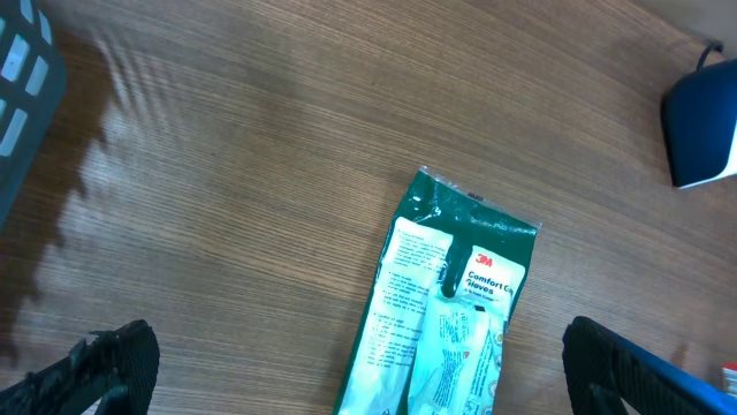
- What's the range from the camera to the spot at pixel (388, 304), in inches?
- 11.5in
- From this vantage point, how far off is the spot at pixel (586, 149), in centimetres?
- 37.4cm
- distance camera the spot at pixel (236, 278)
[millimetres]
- 276mm
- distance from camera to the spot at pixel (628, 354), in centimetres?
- 7.3cm
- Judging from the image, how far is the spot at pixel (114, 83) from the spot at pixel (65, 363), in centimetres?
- 25.8cm
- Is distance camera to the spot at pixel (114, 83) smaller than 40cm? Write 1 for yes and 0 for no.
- 1
